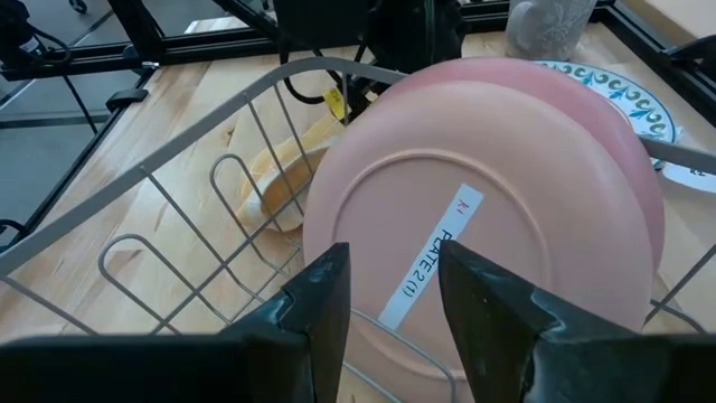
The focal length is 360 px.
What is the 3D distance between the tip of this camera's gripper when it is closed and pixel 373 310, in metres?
0.101

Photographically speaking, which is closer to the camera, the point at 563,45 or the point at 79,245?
the point at 79,245

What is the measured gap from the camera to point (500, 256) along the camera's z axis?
6.64 inches

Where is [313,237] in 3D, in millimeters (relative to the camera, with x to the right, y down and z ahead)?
(-27, 22, 219)

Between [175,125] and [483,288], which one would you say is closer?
[483,288]

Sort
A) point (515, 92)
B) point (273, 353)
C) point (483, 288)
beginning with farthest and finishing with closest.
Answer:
point (515, 92) > point (483, 288) > point (273, 353)

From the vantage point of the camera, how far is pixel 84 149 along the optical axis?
47.5 centimetres

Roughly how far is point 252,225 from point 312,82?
26.6 centimetres

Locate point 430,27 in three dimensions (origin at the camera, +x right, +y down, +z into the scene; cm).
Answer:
(4.9, -12.0, 25.0)

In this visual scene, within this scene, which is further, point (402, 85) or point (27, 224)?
point (27, 224)

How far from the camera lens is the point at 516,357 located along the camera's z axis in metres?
0.064

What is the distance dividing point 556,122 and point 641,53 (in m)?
0.445

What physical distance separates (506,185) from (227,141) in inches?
14.78

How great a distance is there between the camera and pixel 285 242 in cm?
33.8

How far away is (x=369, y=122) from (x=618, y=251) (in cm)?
13.0

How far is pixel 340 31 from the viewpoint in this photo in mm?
233

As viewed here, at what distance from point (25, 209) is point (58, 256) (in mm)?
101

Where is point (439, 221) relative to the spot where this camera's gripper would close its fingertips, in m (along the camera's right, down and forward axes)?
(0.029, -0.009, 0.072)

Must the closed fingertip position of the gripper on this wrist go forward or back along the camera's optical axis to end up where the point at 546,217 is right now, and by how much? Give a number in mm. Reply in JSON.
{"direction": "forward", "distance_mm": 47}

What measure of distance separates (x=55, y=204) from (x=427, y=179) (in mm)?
437

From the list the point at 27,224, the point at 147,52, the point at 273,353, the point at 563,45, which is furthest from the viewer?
the point at 147,52

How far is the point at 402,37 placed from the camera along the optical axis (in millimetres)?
260

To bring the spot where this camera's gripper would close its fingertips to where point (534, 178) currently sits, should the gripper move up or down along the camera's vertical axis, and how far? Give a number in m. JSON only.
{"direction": "up", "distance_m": 0.028}

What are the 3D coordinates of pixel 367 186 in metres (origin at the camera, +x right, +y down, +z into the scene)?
(0.004, -0.008, 0.197)

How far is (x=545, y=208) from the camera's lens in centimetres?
15.6

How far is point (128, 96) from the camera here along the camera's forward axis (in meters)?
0.542

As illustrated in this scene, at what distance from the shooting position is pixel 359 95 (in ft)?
1.010
